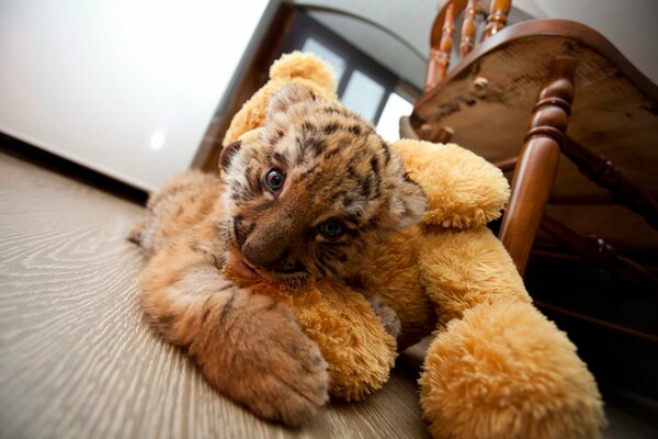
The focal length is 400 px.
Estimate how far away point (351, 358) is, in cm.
32.9
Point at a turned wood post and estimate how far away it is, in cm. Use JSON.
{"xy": [537, 162], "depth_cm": 47.5}
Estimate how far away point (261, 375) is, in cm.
27.9
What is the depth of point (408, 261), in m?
0.448
